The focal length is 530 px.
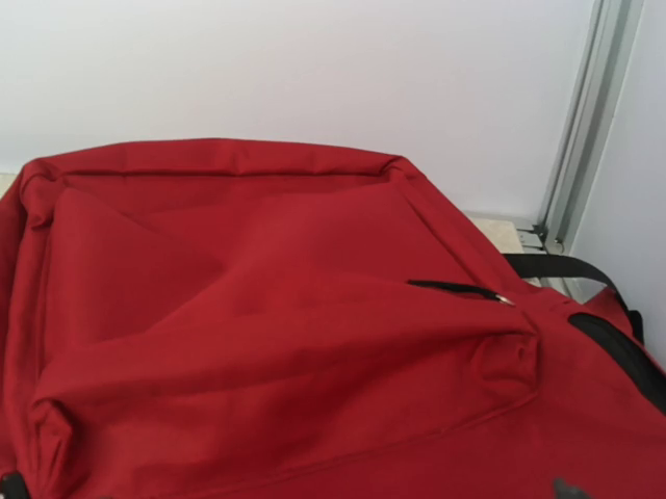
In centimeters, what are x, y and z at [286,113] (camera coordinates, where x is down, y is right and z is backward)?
(-12.2, -3.7, -46.5)

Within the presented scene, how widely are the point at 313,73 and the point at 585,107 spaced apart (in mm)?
242

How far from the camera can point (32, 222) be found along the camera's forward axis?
277 millimetres

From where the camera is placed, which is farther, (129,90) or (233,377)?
(129,90)

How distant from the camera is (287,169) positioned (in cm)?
37.7

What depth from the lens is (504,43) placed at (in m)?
0.417

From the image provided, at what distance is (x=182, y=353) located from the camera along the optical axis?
0.194 metres

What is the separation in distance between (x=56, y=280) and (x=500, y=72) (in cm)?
37.7

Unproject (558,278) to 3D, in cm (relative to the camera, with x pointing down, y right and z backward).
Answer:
(2.2, 18.3, -40.1)

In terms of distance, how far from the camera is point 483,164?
47.6 centimetres

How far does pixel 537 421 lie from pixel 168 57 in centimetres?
40.8

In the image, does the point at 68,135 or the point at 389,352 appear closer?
the point at 389,352

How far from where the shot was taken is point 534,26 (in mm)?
407

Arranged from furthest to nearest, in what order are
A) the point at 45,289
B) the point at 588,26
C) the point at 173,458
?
the point at 588,26, the point at 45,289, the point at 173,458

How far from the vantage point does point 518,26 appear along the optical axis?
408 mm

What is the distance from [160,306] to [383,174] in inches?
8.23

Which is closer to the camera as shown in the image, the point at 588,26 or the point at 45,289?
the point at 45,289

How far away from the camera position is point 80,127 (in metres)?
0.485

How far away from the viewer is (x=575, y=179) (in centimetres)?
46.4

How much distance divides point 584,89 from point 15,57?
529 mm

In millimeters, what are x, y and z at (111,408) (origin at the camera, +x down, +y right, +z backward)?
(58, -79, -182)

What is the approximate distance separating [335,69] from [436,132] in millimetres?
106

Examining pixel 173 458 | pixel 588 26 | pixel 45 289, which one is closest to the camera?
pixel 173 458
